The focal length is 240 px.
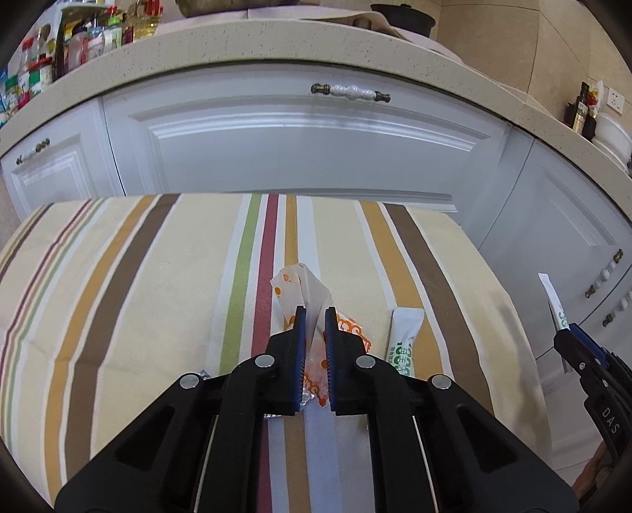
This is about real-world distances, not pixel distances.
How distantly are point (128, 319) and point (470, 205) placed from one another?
680 mm

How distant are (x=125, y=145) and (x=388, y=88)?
1.384 ft

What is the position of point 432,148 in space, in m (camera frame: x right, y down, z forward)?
(0.216, -0.200, 0.390)

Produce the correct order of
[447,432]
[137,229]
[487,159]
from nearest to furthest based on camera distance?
[447,432], [137,229], [487,159]

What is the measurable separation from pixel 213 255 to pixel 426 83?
381 mm

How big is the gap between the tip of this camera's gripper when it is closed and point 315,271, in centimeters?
7.2

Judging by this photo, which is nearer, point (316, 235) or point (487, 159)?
point (316, 235)

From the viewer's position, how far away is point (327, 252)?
0.217 metres

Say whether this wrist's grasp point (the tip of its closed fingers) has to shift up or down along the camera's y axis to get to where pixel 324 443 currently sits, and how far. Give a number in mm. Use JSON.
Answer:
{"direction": "down", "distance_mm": 71}

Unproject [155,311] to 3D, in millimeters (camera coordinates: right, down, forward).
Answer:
(-122, 43, 152)

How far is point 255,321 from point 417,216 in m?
0.223

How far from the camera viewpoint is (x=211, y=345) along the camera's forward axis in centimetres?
14.3

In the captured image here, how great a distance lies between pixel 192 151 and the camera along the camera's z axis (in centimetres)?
31.6

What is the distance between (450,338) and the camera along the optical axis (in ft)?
0.530

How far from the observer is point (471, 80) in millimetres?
270

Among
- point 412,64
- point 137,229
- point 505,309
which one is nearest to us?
point 505,309

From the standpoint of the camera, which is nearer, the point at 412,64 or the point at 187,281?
the point at 187,281

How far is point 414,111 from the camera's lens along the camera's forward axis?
1.082 feet

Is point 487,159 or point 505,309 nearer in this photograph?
point 505,309

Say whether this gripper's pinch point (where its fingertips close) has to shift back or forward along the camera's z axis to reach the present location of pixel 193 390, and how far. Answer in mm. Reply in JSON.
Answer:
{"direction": "back", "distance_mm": 72}

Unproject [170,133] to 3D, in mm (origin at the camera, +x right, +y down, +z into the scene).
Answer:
(-221, -183, 285)

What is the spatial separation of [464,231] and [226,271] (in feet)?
2.060

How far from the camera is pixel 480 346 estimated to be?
0.156 metres

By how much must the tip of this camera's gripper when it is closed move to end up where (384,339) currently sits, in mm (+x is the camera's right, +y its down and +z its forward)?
(47, 25, 29)

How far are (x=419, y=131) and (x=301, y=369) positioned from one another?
1.393 feet

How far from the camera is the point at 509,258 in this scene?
17.77 inches

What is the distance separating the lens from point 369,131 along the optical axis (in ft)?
1.153
